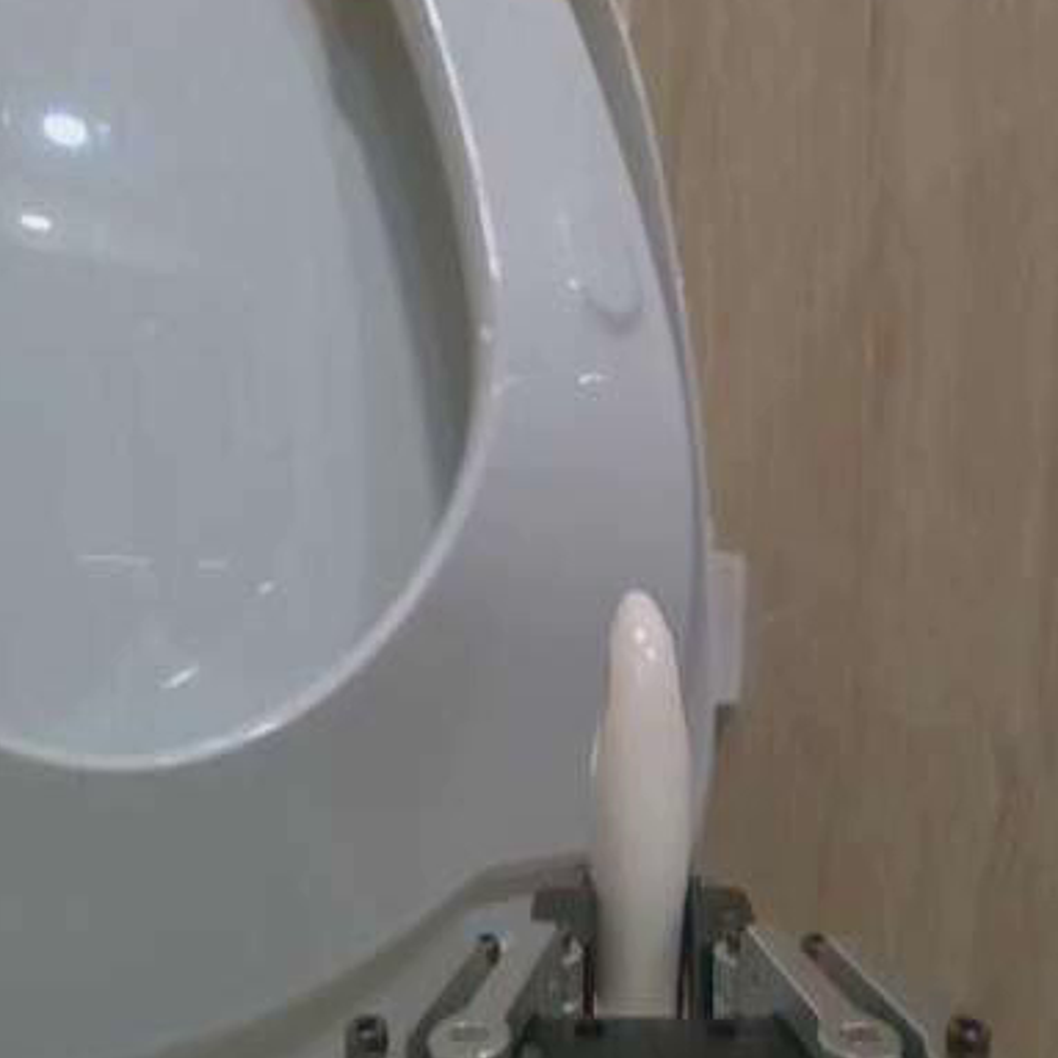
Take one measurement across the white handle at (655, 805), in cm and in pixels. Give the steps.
Actual span: about 2.0 cm
Opposite edges: (598, 805), (691, 805)
Apparent span = 691 - 598 = 93 px
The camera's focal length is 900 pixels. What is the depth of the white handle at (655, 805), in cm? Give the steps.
Distance from the camera = focal length * actual span / apparent span = 900 * 2.0 / 93 = 19.4 cm
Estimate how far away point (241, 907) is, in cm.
22.0
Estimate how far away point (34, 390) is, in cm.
26.7
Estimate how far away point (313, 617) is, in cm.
31.4
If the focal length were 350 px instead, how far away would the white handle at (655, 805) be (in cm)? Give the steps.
Distance from the camera = focal length * actual span / apparent span = 350 * 2.0 / 93 = 7.5 cm
